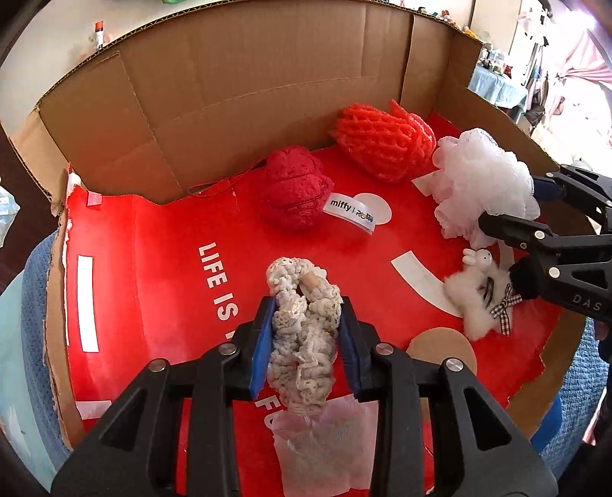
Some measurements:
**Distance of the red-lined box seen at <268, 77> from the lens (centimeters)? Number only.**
12.6

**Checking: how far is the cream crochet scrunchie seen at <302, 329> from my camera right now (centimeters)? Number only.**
9.7

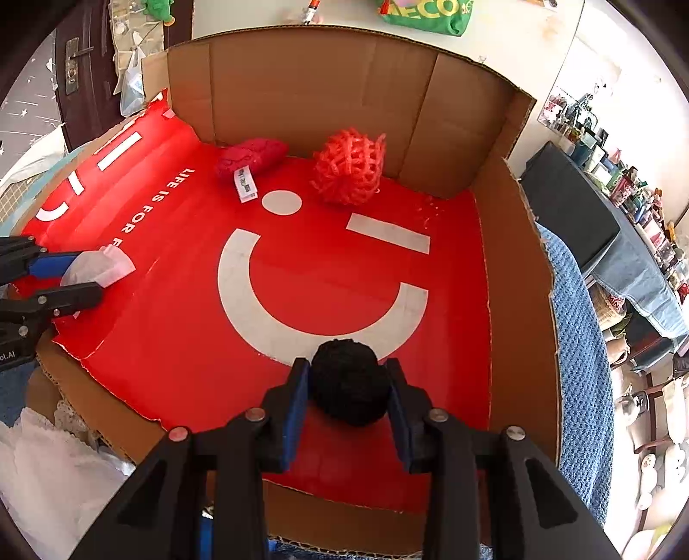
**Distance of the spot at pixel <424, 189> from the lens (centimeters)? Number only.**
22.9

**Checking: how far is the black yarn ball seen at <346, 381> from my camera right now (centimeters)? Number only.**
10.0

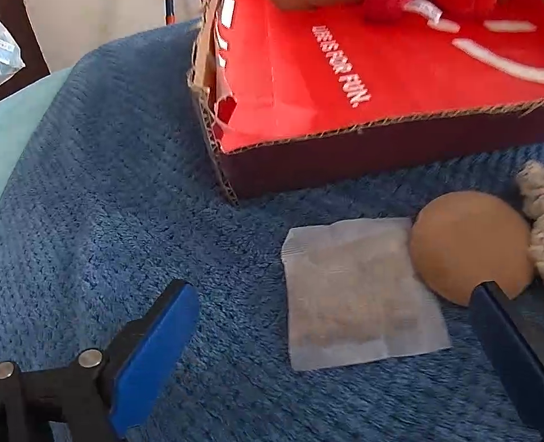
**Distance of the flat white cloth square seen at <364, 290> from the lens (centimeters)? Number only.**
12.7

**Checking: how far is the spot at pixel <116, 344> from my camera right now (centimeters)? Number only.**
8.2

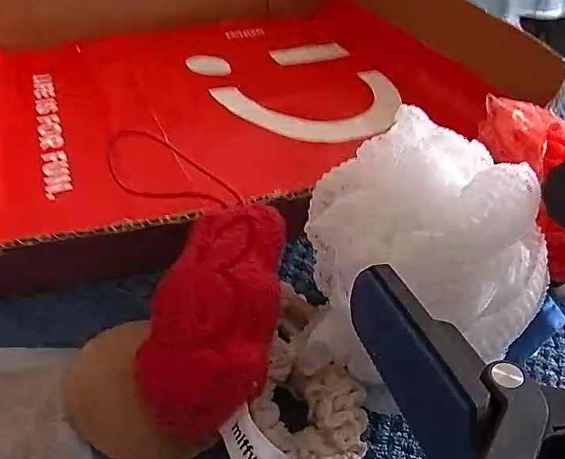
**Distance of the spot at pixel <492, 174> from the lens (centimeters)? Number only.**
12.5

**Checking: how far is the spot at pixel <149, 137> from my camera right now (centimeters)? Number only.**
25.7

